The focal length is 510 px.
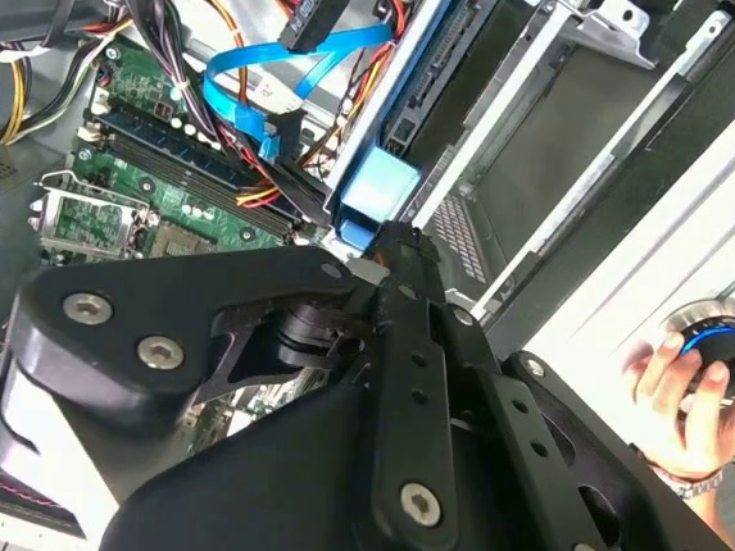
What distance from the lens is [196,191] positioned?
1.125 feet

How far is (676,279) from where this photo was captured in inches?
15.59

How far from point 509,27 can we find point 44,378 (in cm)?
17.0

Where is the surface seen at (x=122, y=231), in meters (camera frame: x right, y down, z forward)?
(-0.173, -0.031, 0.359)

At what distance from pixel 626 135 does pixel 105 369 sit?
0.18 metres

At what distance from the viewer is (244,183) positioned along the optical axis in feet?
1.07

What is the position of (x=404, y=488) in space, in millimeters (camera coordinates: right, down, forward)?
(5, 27, 63)

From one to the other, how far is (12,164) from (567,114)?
331 millimetres

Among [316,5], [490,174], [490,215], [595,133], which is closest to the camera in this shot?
[316,5]

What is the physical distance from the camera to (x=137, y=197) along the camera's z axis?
35.4 cm

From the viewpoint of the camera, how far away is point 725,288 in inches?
15.77

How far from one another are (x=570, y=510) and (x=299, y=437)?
0.04 m

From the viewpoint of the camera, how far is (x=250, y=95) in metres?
0.32

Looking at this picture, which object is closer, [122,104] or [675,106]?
[675,106]

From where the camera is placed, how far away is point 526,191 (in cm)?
27.4

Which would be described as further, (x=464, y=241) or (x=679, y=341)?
(x=679, y=341)

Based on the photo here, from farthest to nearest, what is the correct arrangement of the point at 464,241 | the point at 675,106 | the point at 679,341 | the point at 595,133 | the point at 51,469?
the point at 679,341 → the point at 464,241 → the point at 595,133 → the point at 675,106 → the point at 51,469

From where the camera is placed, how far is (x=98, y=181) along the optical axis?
1.116 feet

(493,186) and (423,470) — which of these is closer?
(423,470)

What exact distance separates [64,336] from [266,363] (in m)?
0.05

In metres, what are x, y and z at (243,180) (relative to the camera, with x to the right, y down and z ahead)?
(-0.079, -0.061, 0.326)

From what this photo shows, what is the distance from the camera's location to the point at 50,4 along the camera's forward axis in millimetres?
231

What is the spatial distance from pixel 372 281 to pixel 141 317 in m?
0.06
